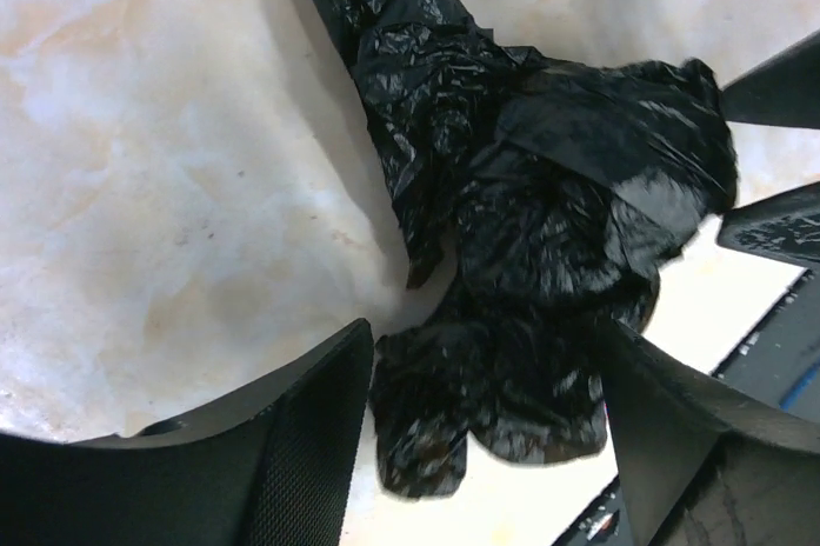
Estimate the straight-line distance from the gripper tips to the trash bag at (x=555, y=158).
2.1 in
